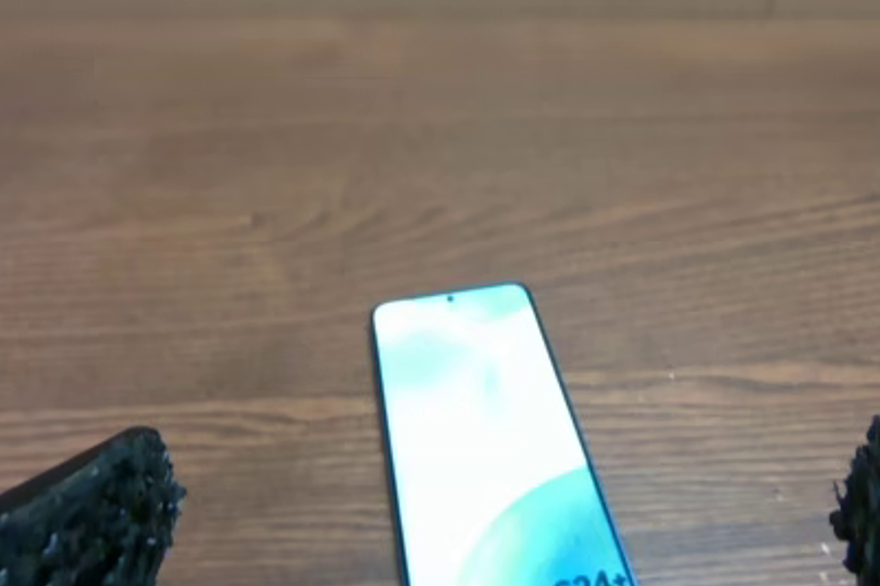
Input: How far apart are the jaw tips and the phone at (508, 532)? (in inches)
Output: 6.9 in
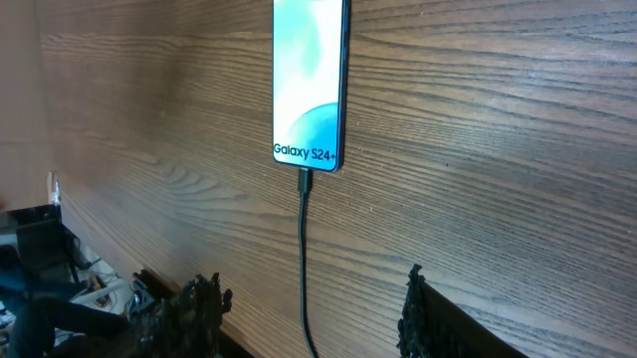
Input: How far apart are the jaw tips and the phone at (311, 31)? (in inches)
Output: 9.0 in
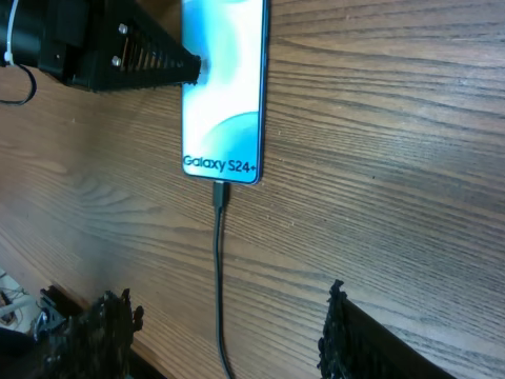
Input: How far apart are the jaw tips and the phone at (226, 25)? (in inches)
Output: 9.2 in
